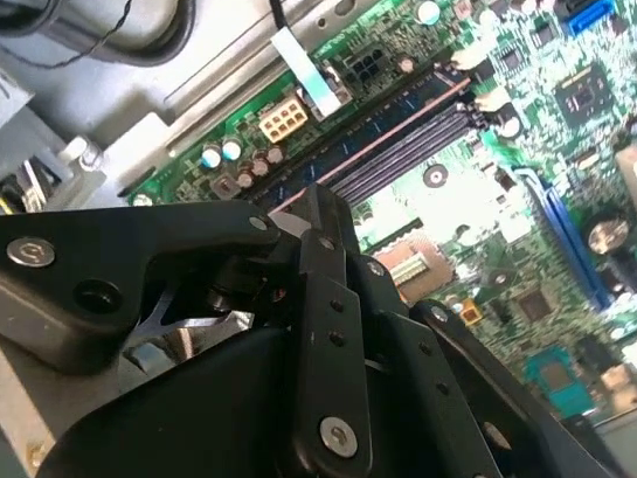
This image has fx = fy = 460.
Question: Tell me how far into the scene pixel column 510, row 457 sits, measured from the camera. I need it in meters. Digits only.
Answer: 0.09

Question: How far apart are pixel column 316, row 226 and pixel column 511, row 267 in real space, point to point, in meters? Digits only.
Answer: 0.16

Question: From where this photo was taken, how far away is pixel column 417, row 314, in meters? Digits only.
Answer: 0.11

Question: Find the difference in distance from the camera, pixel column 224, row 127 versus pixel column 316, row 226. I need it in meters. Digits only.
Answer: 0.06

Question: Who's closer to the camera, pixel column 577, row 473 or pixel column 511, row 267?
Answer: pixel column 577, row 473

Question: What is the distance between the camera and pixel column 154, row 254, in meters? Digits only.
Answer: 0.08

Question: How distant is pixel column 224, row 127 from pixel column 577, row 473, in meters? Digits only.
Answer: 0.17

